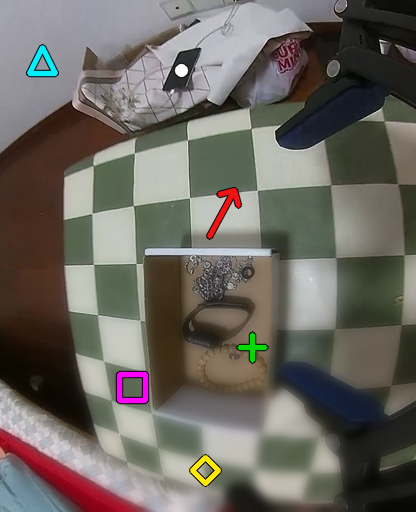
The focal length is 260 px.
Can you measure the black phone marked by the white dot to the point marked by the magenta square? That's roughly 28.3 inches.
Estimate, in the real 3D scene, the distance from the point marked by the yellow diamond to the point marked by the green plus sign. Close to 9.4 inches.
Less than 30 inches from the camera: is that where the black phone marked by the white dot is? yes
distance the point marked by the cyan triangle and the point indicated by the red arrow roughly 36.1 inches
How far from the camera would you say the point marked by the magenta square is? 13.5 inches, roughly.
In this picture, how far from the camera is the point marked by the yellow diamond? Close to 12.0 inches.
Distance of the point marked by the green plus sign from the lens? About 11.0 inches from the camera.
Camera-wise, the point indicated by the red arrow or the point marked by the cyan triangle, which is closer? The point indicated by the red arrow is the nearer one.
